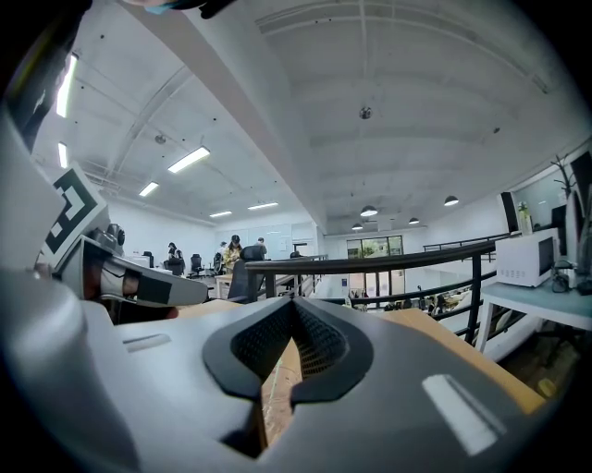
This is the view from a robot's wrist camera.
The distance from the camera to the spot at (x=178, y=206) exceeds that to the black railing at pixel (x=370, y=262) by 14 feet.
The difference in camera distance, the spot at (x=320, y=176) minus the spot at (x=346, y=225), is -7 feet.
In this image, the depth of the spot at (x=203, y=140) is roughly 8 feet.
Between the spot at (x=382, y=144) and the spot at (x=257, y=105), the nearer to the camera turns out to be the spot at (x=257, y=105).
